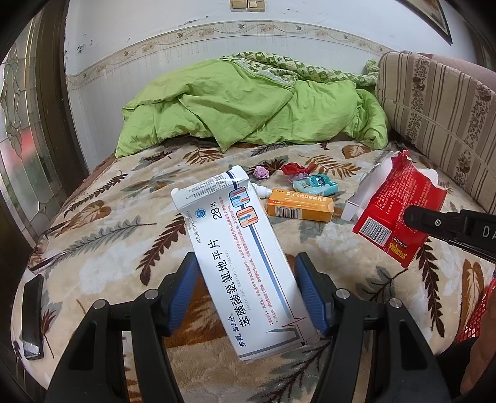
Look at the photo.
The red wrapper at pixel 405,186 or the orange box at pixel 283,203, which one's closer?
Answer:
The red wrapper is closer to the camera.
